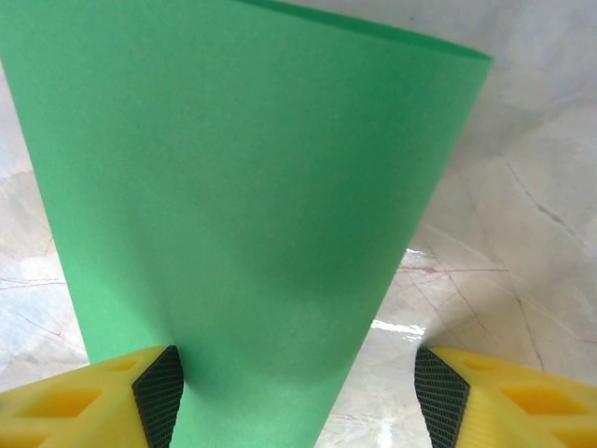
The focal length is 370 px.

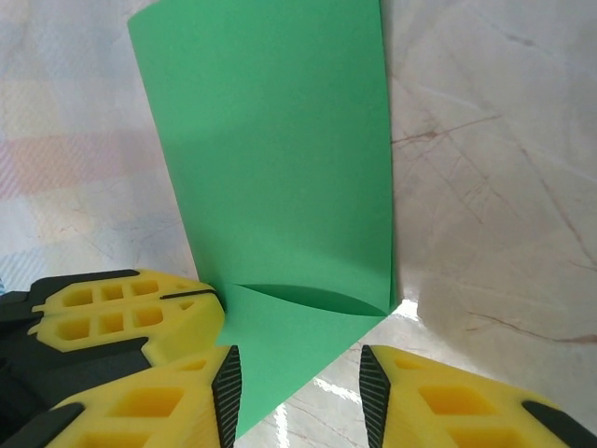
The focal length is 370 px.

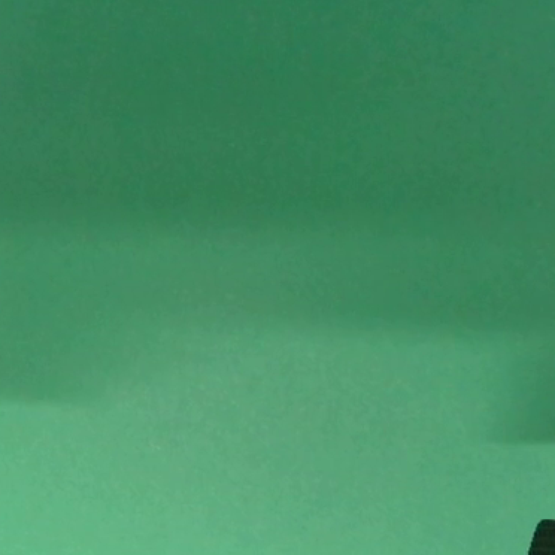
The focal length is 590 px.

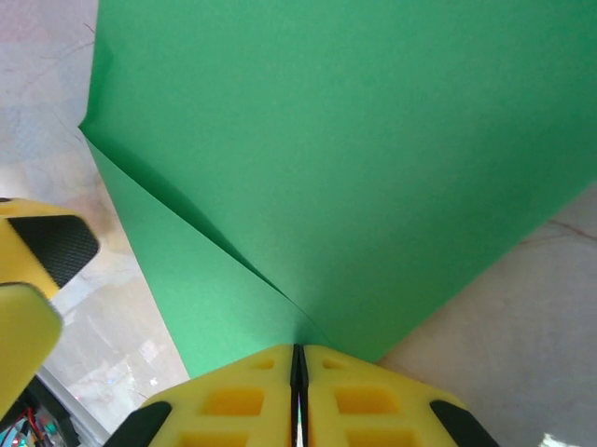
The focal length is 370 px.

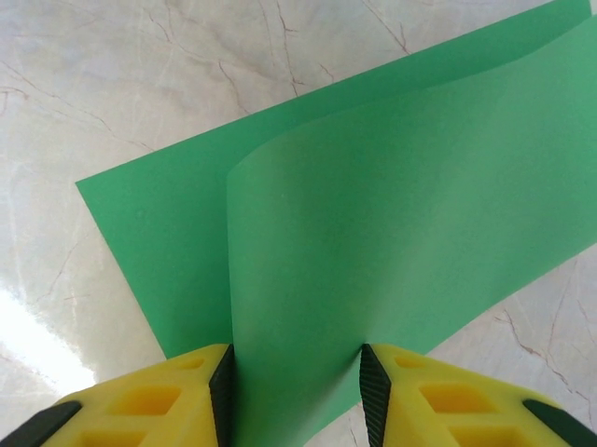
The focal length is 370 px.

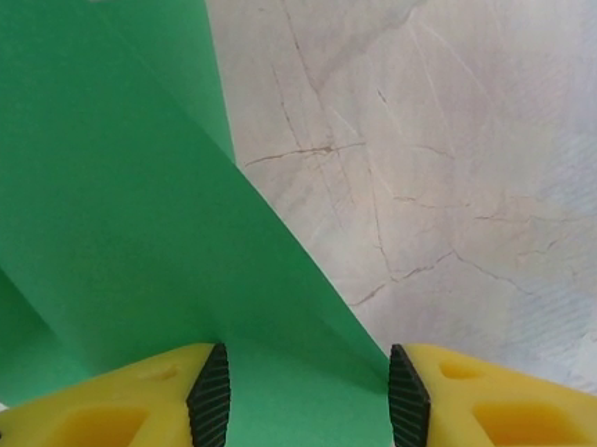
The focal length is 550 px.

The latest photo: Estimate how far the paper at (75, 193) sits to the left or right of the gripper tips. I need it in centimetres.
left by 3.8 cm

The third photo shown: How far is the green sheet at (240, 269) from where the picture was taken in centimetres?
approximately 9.8 cm

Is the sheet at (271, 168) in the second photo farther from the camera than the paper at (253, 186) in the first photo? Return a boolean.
true

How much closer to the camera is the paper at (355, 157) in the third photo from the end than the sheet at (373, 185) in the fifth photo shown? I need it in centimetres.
5.1 cm

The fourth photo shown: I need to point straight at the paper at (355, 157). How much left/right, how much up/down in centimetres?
right by 0.9 cm, up by 5.5 cm

